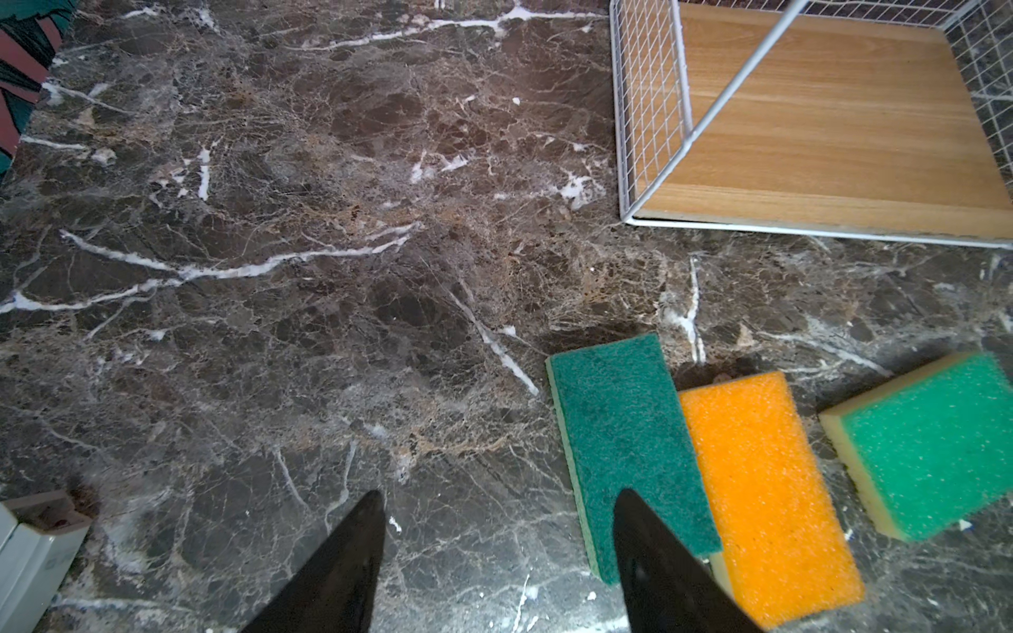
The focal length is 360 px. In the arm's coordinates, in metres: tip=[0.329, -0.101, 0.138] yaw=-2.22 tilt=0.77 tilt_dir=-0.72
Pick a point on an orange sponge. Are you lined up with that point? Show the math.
Orange sponge: pixel (786, 568)
Where the gripper would land if lowered vertically: (478, 463)
Offset right in the picture ≈ 0.166 m
Offset up in the picture ≈ -0.051 m
Picture right, in the arm's axes = (cos(yaw), sin(yaw)) = (cos(-2.22), sin(-2.22)) = (-0.605, -0.797)
Picture up, in the arm's axes = (-sin(yaw), cos(yaw)) = (0.797, -0.605)
Move = offset right × picture right + offset up × picture up = 0.166 × (-0.605, -0.797) + (-0.051) × (0.797, -0.605) = (-0.141, -0.101) m
Goal = tip + move = (0.329, -0.101) + (-0.141, -0.101) = (0.188, -0.202) m
Distance to move = √((-0.141)² + (-0.101)²) = 0.173 m
Lined up (within 0.02 m)? 0.173 ≥ 0.02, so no
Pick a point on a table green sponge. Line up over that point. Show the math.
Table green sponge: pixel (628, 444)
Where the gripper would land if lowered vertically: (478, 463)
Offset right in the picture ≈ 0.085 m
Offset up in the picture ≈ 0.009 m
Picture right, in the arm's axes = (cos(yaw), sin(yaw)) = (cos(-2.22), sin(-2.22)) = (-0.605, -0.797)
Picture up, in the arm's axes = (-sin(yaw), cos(yaw)) = (0.797, -0.605)
Move = offset right × picture right + offset up × picture up = 0.085 × (-0.605, -0.797) + 0.009 × (0.797, -0.605) = (-0.044, -0.073) m
Goal = tip + move = (0.329, -0.101) + (-0.044, -0.073) = (0.285, -0.174) m
Distance to move = √((-0.044)² + (-0.073)²) = 0.085 m
Lined up to begin with (within 0.02 m)? 0.085 ≥ 0.02, so no
